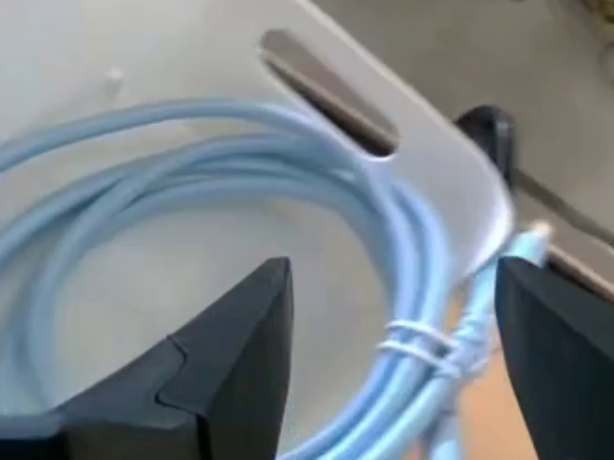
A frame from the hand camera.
how far from the light blue coil are the gripper tips right now
Use metres. Answer: The light blue coil lies roughly 0.100 metres from the fingertips.
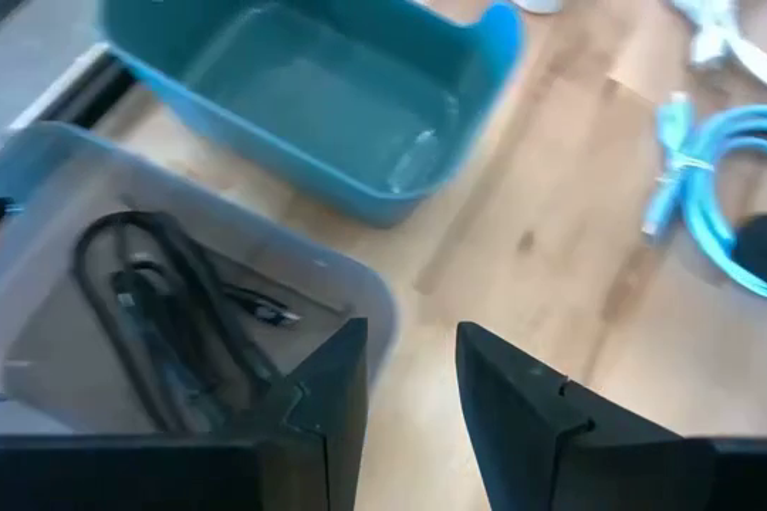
how far from the grey bin at (9, 335) are the gripper tips right now
Use metres. Answer: The grey bin at (9, 335) lies roughly 0.269 metres from the fingertips.
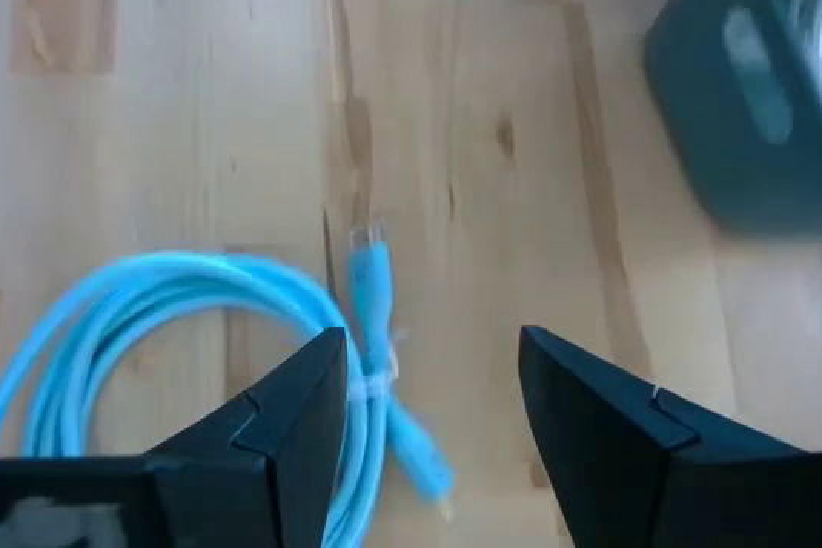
how far from the grey bin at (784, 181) are the gripper tips right now
Use metres. Answer: The grey bin lies roughly 0.164 metres from the fingertips.
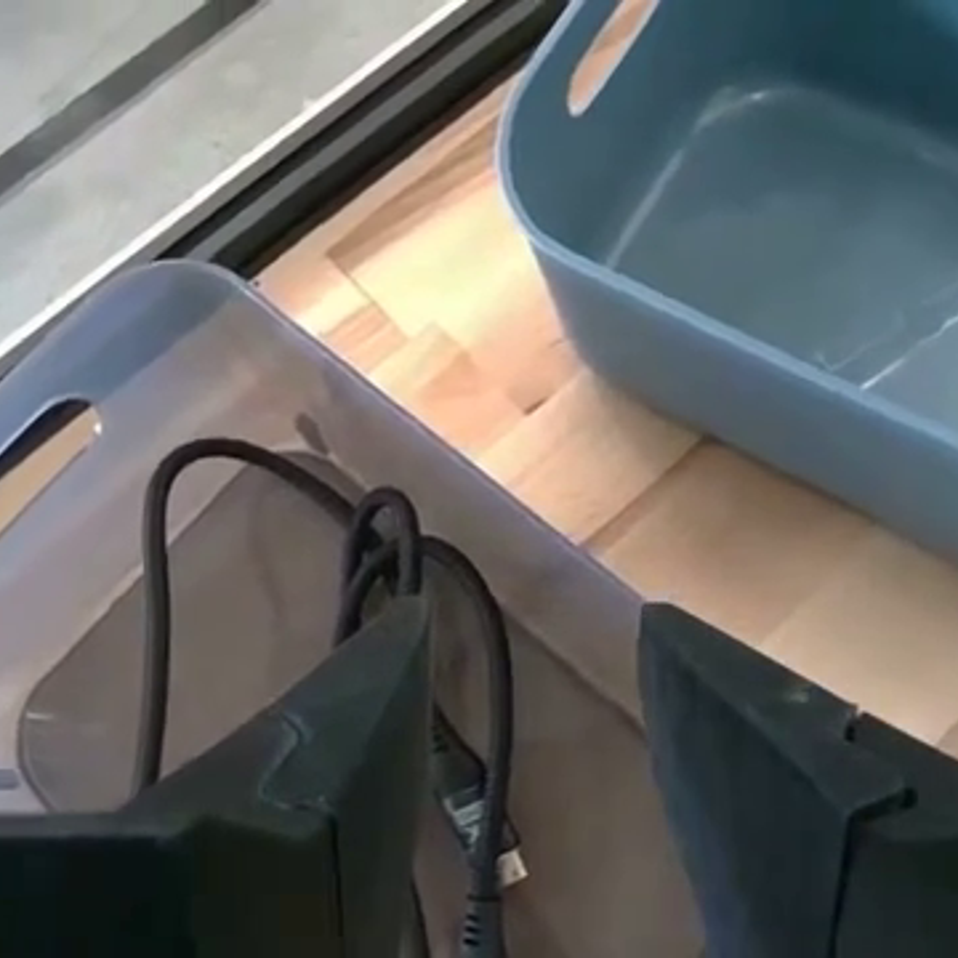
how far from the grey bin at (914, 216) are the gripper tips right now
Use metres. Answer: The grey bin at (914, 216) lies roughly 0.216 metres from the fingertips.
